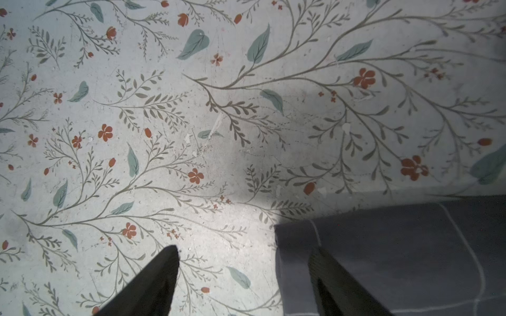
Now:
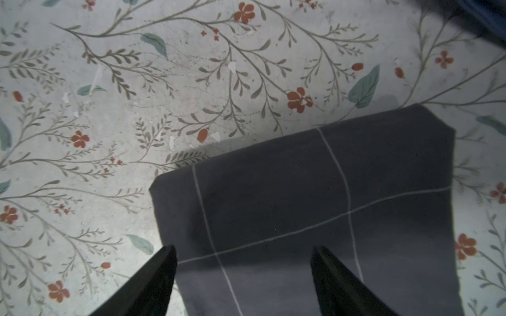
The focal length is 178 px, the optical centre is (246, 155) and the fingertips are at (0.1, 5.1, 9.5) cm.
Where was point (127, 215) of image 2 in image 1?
[230, 250]
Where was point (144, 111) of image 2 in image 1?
[255, 159]
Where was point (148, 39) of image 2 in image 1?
[267, 95]
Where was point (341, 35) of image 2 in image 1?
[469, 108]
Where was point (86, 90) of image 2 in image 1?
[206, 134]
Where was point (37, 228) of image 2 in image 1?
[151, 246]
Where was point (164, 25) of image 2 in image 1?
[283, 83]
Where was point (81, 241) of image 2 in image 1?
[186, 264]
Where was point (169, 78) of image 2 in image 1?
[283, 131]
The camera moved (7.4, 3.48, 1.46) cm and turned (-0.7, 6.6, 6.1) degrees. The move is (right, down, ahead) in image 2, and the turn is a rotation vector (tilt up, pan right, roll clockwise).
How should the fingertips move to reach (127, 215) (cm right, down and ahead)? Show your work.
In image 1: (230, 250)
Lens distortion: small
With the camera's turn undone = (230, 250) rotated by (0.7, -6.6, -6.1) degrees = (219, 251)
Parallax in x = 219 − 127 = 92 px
Pixels from centre = 219 − 246 = -27 px
Depth = (focal length × move right − pixels from centre × move ahead) ÷ parallax = (178 × 7.4 − (-27) × 1.46) ÷ 92 = (1317.2 − (-39.42)) ÷ 92 = 1356.62 ÷ 92 = 14.7 cm
Right of the camera ≈ -9.8 cm
Down from the camera ≈ 4.7 cm
Offset = (right, down, depth) − fingertips = (-9.8, 4.7, 14.7) − (0.1, 5.1, 9.5) = (-9.9, -0.4, 5.2) cm
Would the fingertips close on that exact spot? no
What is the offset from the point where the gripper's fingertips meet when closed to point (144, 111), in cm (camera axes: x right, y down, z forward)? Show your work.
In image 1: (255, 159)
Lens distortion: small
With the camera's turn undone = (255, 159) rotated by (0.7, -6.6, -6.1) degrees = (235, 157)
Parallax in x = 235 − 144 = 91 px
Pixels from centre = 235 − 246 = -11 px
Depth = (focal length × move right − pixels from centre × move ahead) ÷ parallax = (178 × 7.4 − (-11) × 1.46) ÷ 91 = (1317.2 − (-16.06)) ÷ 91 = 1333.26 ÷ 91 = 14.7 cm
Right of the camera ≈ -8.5 cm
Down from the camera ≈ -3.4 cm
Offset = (right, down, depth) − fingertips = (-8.5, -3.4, 14.7) − (0.1, 5.1, 9.5) = (-8.6, -8.5, 5.2) cm
Would the fingertips close on that exact spot? no
